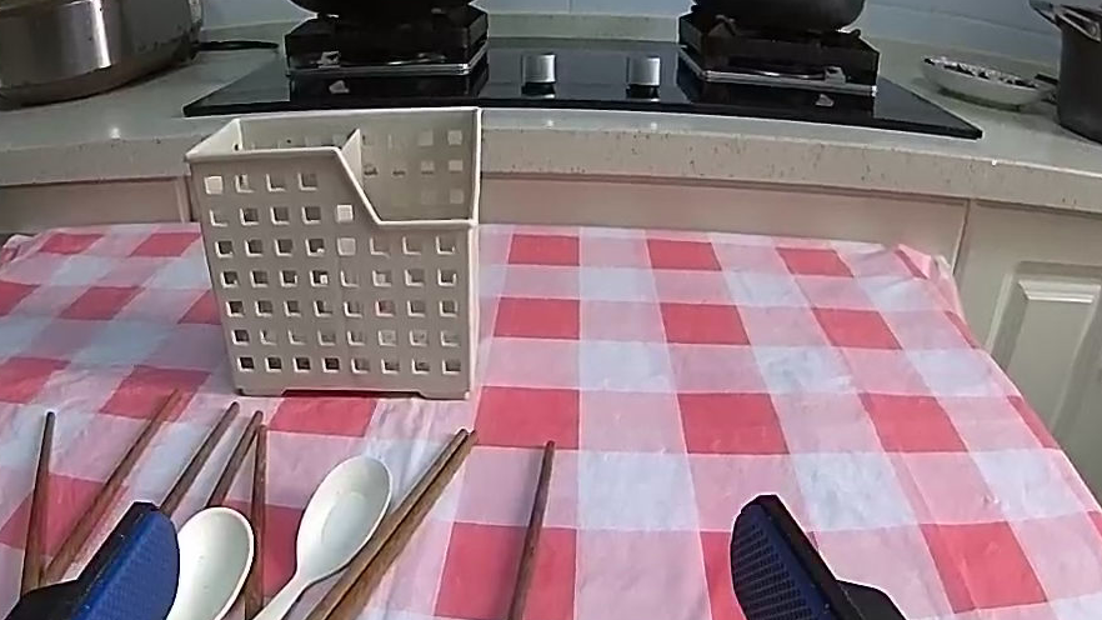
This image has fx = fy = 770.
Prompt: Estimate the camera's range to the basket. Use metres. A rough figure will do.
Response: It's roughly 0.39 metres from the lens.

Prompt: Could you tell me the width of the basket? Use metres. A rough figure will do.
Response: It measures about 0.14 metres.

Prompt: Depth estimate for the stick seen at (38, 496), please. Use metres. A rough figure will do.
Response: It's 0.35 metres away.

